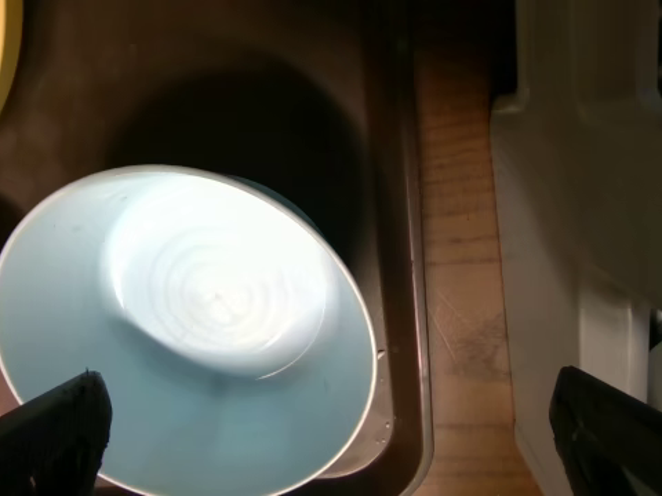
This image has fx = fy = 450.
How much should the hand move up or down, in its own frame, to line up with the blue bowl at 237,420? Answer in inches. In the gripper's own frame, the vertical correction needed to align with the blue bowl at 237,420 is 2.6 in down.
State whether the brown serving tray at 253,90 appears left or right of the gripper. Left, that's it.
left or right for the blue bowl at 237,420 Confirmed: left.
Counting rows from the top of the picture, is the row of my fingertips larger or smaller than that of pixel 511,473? The row number is smaller for the fingertips.
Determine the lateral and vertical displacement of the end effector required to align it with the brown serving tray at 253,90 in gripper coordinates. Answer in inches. The gripper should go 0.9 in to the left and 2.2 in up.
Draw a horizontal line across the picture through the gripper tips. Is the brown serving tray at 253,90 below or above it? The brown serving tray at 253,90 appears above the gripper tips in the picture.
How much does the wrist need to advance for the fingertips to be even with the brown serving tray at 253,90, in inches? About 3.5 in.
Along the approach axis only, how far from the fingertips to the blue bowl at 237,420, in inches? 2.4 in along the approach axis.
